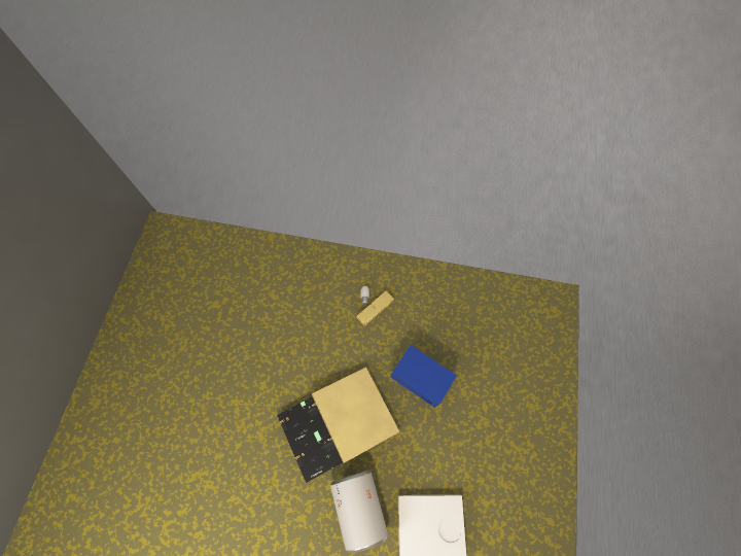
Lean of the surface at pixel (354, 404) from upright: 81 degrees
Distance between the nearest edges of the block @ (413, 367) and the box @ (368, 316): 0.097m
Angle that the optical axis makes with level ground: 68 degrees
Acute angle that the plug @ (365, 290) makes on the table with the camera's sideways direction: 90 degrees
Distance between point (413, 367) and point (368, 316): 0.146m
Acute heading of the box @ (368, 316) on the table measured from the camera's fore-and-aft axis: 46 degrees
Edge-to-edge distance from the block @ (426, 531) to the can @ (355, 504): 0.022m
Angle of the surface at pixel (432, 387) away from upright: 90 degrees
